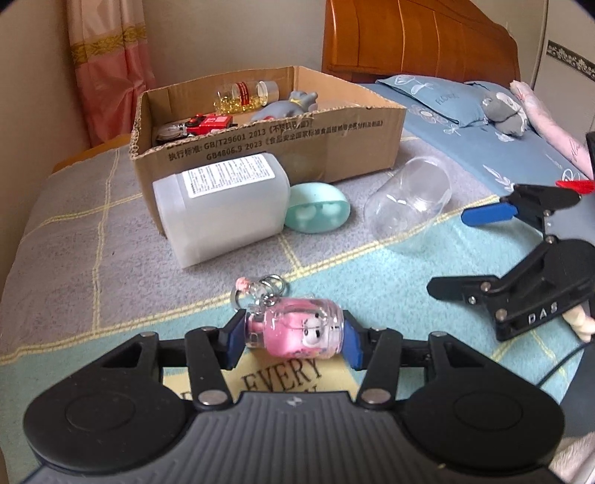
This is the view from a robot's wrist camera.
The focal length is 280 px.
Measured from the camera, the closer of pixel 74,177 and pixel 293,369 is pixel 293,369.
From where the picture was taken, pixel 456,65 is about 106.6 cm away.
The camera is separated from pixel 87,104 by 54.1 cm.
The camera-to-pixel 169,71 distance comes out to 81.8 cm.
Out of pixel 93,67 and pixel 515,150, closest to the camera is pixel 93,67.
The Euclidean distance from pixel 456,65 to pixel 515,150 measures 76.6 cm.
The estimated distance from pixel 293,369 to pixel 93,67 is 82.0 cm.
